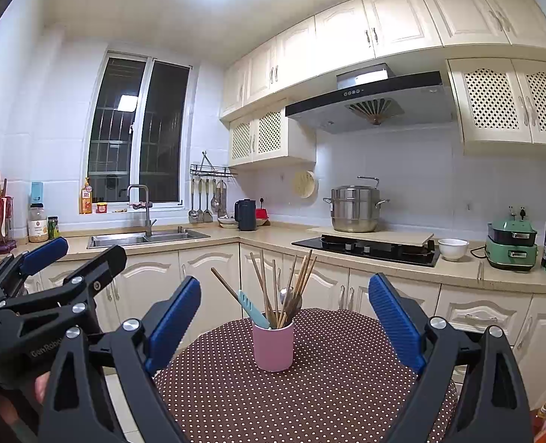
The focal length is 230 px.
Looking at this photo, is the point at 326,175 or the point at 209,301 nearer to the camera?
the point at 209,301

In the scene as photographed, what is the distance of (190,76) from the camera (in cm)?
175.5

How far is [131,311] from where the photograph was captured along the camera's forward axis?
3.391ft

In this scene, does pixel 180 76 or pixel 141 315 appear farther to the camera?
pixel 180 76

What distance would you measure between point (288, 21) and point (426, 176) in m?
1.439

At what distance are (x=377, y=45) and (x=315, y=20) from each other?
56.0 centimetres

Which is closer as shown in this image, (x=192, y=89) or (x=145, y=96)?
(x=145, y=96)

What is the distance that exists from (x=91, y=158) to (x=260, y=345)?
181.8cm

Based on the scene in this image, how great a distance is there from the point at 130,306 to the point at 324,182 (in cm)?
153.8

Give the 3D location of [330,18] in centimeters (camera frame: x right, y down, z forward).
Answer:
(34.4, -127.1, 99.3)

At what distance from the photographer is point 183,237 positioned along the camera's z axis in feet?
4.703

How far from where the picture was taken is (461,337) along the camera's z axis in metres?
0.059

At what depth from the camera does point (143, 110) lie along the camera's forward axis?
1.544 metres

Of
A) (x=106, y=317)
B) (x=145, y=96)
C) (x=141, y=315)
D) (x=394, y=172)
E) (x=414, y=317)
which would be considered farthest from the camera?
(x=145, y=96)

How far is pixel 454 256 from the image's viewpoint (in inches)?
29.29

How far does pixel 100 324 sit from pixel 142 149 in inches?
53.23

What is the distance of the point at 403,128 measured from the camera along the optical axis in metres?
1.195

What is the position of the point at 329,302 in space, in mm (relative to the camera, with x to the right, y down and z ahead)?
(265, 386, 1029)

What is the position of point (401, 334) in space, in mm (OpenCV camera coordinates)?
(53, 49, 78)

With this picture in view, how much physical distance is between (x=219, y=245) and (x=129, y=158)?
105.6cm

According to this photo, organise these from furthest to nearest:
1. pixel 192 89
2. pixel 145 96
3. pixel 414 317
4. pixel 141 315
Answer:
pixel 192 89, pixel 145 96, pixel 141 315, pixel 414 317

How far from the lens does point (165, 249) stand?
1188mm

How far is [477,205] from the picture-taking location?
894 millimetres
